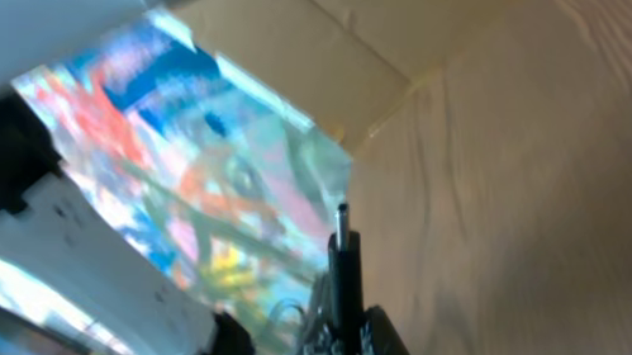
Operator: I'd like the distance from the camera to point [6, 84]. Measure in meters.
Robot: Somewhere near 0.242 m.
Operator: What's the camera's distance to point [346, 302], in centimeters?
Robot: About 8.4 cm from the camera.
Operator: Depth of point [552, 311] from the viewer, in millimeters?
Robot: Roughly 272 mm.
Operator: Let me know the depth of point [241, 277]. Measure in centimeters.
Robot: Estimated at 129.2 cm.
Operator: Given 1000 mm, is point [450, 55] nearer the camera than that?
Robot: Yes
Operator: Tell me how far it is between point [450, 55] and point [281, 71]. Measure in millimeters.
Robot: I get 320 mm.
